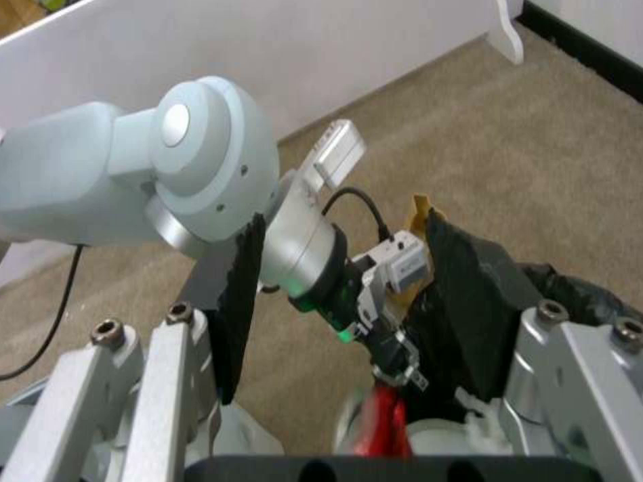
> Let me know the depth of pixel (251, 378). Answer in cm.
Depth: 63.9 cm.
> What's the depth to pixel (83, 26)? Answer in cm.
Looks like 66.9 cm.
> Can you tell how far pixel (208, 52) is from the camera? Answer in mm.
The depth is 770 mm.
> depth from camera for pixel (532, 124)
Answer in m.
Around 0.779 m.
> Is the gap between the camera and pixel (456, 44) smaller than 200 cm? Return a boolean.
True
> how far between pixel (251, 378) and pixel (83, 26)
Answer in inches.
They're about 24.9 in apart.
